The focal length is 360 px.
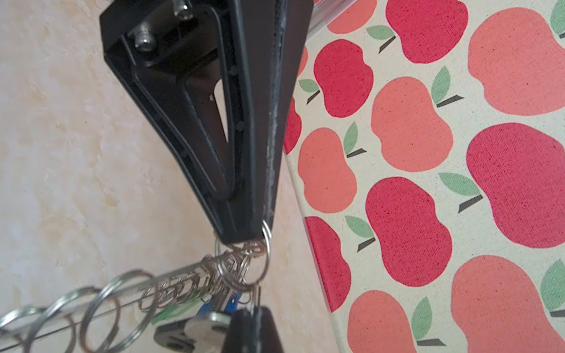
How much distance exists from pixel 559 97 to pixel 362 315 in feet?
1.599

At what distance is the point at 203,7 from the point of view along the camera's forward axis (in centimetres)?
9.5

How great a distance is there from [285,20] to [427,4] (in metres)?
0.736

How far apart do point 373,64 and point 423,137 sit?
0.190 m

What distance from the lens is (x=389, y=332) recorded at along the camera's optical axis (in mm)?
710

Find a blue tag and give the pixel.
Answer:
(231, 306)

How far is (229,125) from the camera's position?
0.103 meters

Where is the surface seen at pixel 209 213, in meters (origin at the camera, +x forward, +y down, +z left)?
(0.113, 0.010, 0.023)

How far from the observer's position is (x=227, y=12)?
0.307 ft

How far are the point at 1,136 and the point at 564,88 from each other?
0.800 m

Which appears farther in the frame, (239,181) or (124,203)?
(124,203)

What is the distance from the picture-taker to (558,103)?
0.590 meters

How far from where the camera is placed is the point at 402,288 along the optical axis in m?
0.705

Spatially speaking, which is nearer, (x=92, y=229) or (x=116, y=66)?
(x=116, y=66)

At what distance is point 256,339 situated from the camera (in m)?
0.084

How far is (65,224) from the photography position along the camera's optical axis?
41.3 centimetres

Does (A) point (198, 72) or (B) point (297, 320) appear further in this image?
(B) point (297, 320)

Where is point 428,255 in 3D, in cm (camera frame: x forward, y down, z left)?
(68.4, 12.5, -25.5)
